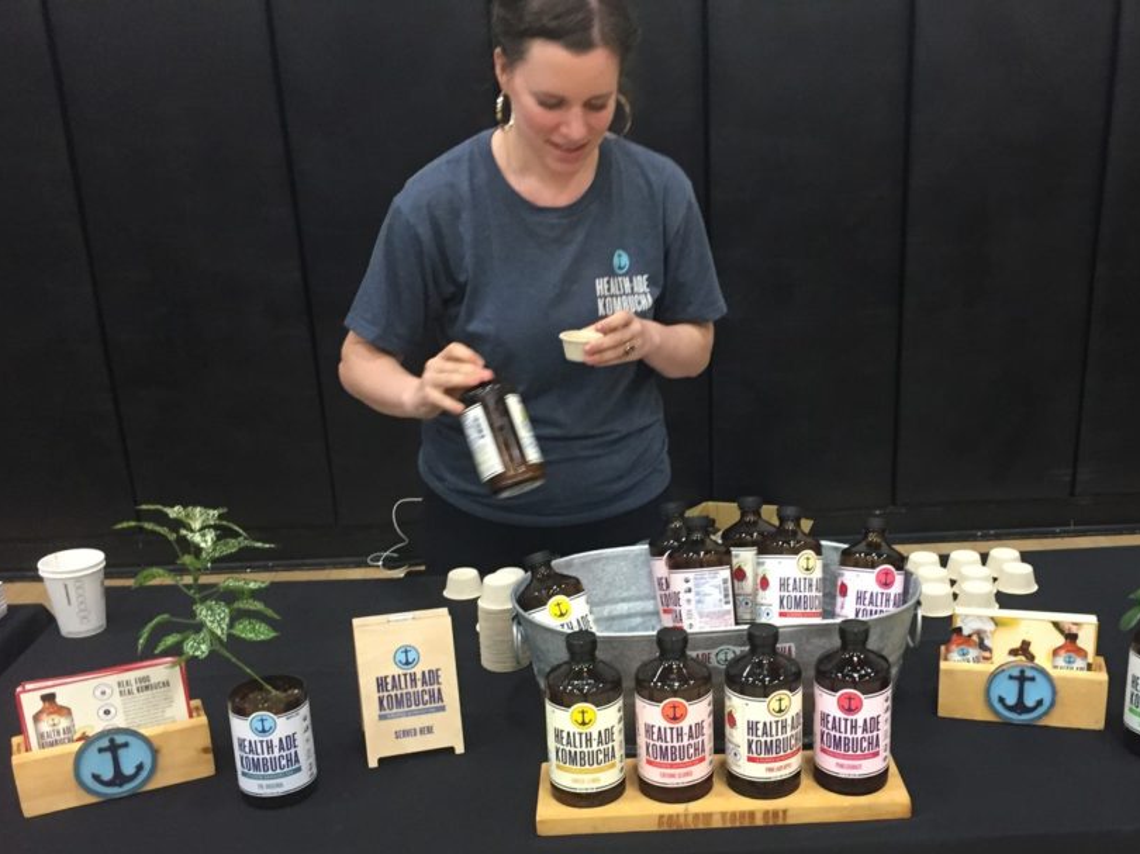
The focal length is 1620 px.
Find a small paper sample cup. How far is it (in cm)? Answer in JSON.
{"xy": [76, 590], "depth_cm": 199.7}
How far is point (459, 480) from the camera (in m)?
2.16
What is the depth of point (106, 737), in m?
1.60
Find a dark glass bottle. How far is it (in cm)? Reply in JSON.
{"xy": [674, 722], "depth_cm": 153.0}
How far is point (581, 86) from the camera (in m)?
1.87
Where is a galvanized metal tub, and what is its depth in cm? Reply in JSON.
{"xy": [710, 647], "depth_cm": 160.7}
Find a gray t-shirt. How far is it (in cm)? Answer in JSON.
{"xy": [527, 307], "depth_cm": 201.7}
